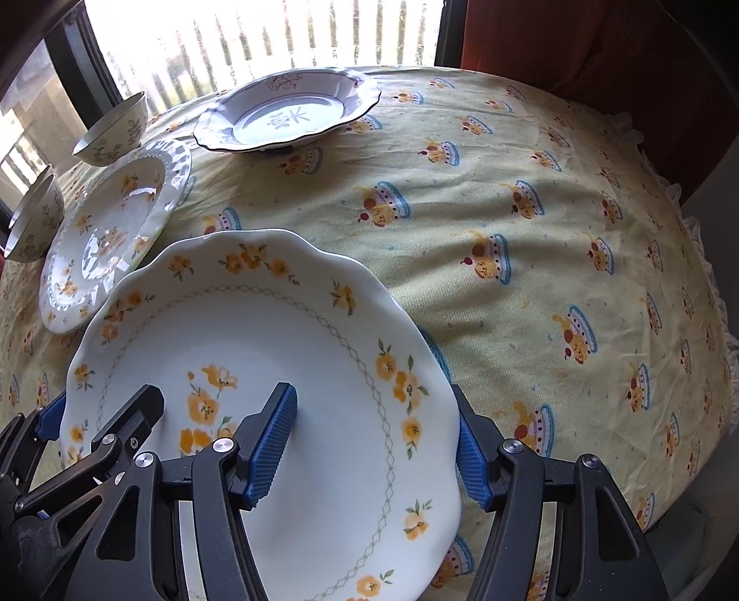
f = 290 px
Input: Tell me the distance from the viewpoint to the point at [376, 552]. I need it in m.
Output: 0.085 m
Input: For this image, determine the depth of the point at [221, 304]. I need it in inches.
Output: 5.3 in
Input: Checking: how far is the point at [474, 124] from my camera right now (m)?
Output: 0.232 m
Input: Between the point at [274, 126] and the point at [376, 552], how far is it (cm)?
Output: 32.0 cm
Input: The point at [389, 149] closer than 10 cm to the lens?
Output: nope
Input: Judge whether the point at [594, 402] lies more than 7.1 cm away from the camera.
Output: yep
